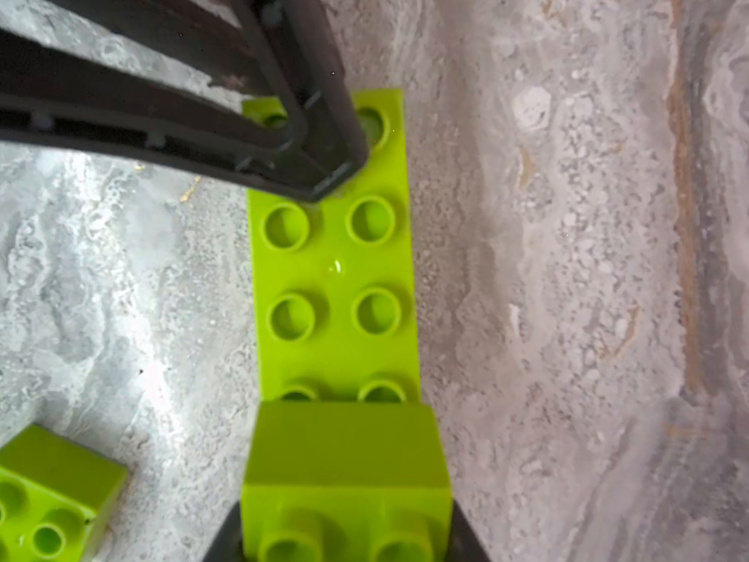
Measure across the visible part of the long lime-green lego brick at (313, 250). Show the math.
Actual size ~ 3.1 cm
Edges: (252, 254), (410, 245)
Size in pixels = sqrt((410 - 252)**2 + (254 - 245)**2) = 158 px
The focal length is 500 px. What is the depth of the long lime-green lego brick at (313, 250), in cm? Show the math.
Distance from the camera = focal length * actual size / size in pixels = 500 * 3.1 / 158 = 9.8 cm
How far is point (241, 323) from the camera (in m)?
0.141
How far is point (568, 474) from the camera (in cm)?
14.5
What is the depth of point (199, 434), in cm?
14.6
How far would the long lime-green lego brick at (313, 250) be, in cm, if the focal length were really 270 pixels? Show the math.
Distance from the camera = focal length * actual size / size in pixels = 270 * 3.1 / 158 = 5.3 cm
